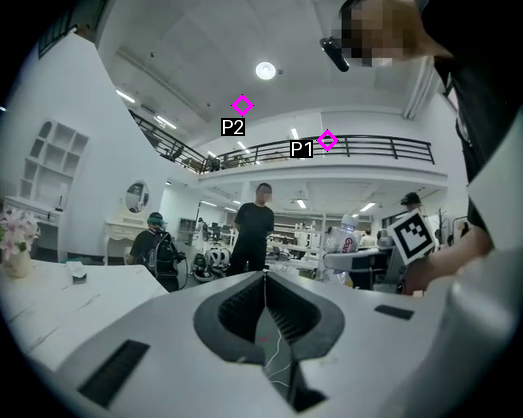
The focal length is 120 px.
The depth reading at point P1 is 3.03 m.
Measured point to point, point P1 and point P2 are 3.78 m apart.
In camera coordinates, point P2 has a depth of 4.20 m.
